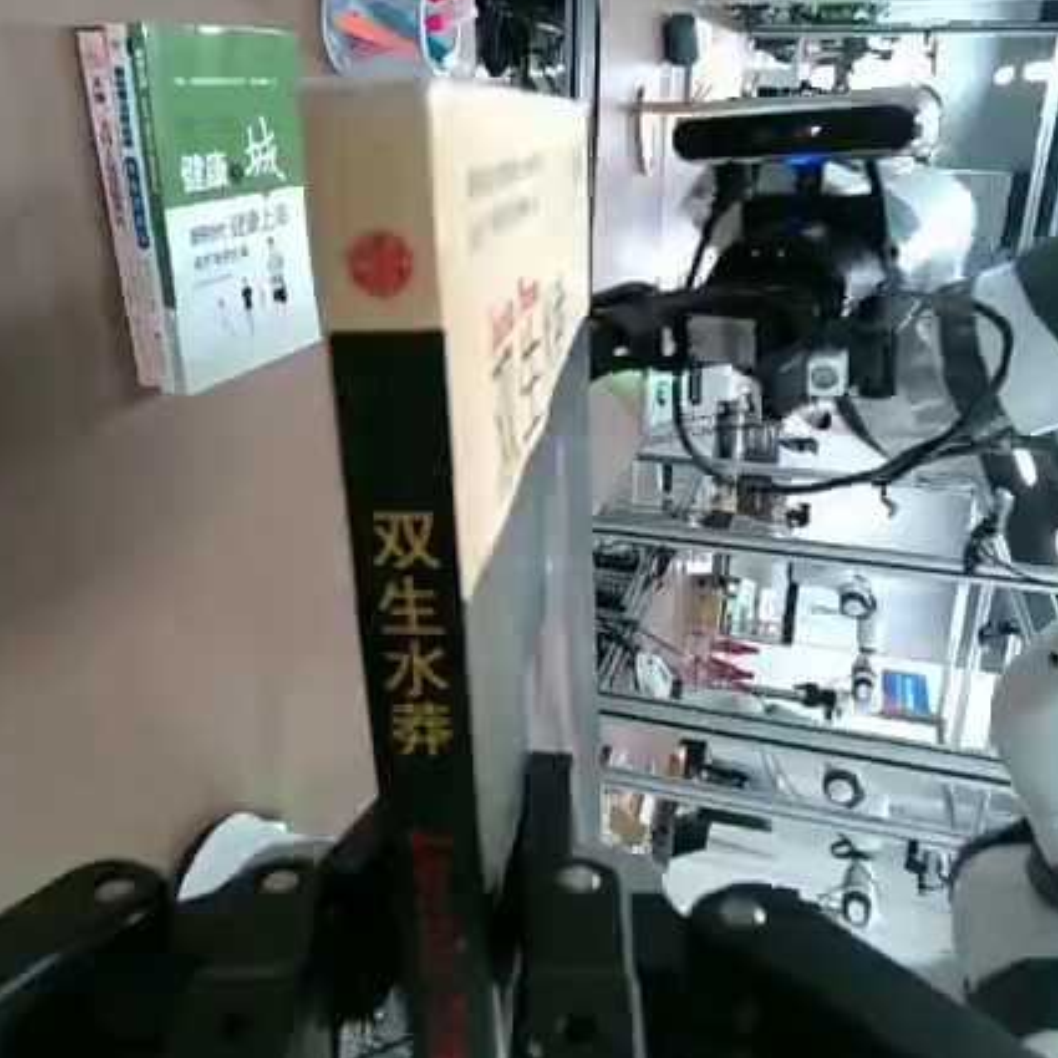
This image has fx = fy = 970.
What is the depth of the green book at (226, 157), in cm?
67.5
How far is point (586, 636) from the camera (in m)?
0.211
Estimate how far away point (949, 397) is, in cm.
50.4
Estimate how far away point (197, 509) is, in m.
0.765
